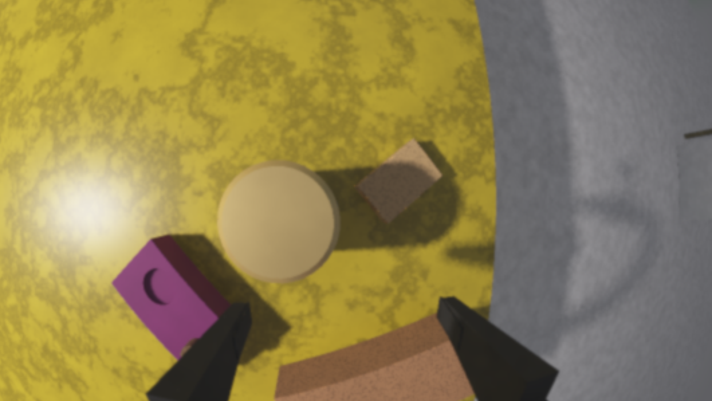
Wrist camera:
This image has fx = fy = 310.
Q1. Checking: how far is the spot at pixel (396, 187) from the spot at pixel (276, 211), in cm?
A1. 13 cm

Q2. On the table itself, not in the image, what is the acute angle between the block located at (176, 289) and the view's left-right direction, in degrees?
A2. 47 degrees

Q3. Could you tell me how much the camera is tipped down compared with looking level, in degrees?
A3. 82 degrees

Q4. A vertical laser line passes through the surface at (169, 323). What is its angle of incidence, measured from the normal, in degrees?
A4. 0 degrees

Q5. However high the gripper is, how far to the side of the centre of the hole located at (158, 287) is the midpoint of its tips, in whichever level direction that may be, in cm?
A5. 16 cm

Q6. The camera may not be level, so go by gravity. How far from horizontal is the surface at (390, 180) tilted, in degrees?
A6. 0 degrees

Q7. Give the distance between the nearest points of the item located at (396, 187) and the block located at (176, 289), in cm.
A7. 16 cm

